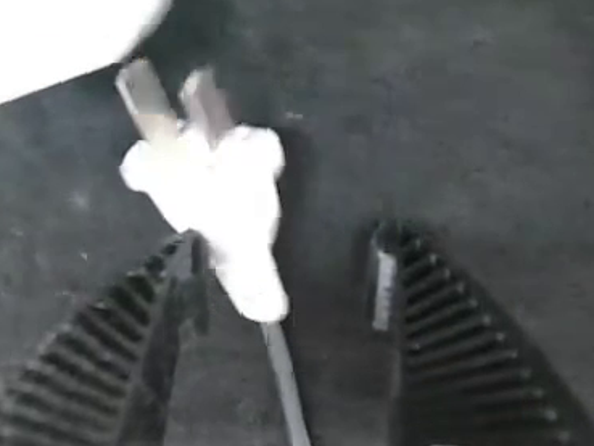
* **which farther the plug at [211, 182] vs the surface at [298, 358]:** surface at [298, 358]
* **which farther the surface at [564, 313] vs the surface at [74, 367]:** surface at [564, 313]
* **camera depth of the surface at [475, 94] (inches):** 4.0
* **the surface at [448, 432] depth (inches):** 3.4
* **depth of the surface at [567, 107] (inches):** 4.0
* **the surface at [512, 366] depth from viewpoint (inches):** 3.8
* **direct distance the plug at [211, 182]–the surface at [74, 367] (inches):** 1.3
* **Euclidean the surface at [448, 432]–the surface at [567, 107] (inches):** 1.8
